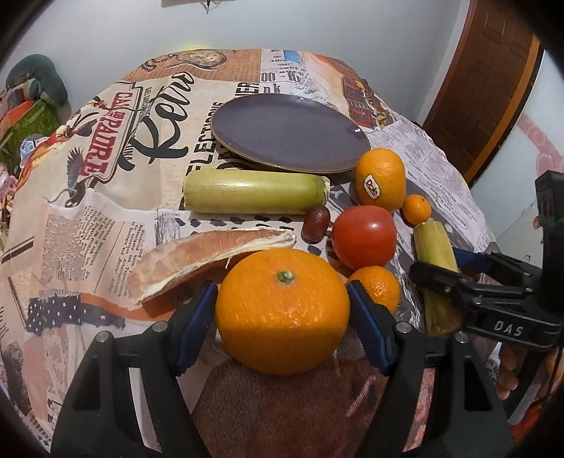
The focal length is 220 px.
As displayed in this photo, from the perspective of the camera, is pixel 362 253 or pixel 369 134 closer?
pixel 362 253

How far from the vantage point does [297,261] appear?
0.328 ft

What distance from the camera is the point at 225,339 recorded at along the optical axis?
0.085 metres

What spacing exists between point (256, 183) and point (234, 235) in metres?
0.050

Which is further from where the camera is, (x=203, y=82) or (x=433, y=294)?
(x=203, y=82)

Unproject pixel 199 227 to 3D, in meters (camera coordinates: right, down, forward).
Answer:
(-0.064, 0.000, 0.160)

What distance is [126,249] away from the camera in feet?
0.443

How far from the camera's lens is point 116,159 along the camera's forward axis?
7.49 inches

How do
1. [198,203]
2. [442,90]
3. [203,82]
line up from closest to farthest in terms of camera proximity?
[198,203], [203,82], [442,90]

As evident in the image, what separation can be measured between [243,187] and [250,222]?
29mm

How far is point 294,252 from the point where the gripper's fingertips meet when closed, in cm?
3.3

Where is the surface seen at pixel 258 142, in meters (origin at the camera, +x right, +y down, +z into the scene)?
(-0.026, -0.094, 0.228)

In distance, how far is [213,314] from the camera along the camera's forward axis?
0.307 ft

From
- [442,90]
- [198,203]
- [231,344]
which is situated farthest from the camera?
[442,90]

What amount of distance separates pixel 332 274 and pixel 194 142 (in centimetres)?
20.9

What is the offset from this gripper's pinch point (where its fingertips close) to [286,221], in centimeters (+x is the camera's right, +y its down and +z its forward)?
(0.3, -4.0, 4.4)

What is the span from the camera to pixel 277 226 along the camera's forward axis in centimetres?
17.1

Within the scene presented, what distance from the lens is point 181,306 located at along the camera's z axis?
0.084 metres

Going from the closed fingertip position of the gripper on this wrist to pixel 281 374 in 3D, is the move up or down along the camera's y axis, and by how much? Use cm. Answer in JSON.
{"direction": "down", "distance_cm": 3.4}

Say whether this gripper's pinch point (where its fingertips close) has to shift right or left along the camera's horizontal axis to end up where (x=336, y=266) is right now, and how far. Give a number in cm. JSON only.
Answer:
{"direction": "right", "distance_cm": 4.0}

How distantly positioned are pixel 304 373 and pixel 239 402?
0.039m

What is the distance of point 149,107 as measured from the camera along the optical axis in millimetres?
249

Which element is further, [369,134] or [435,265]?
[369,134]

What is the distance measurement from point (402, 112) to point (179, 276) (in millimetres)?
2284

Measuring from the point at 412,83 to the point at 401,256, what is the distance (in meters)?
2.071

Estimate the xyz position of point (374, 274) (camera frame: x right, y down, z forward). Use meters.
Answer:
(0.055, 0.028, 0.118)

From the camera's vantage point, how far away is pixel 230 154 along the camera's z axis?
21.5cm
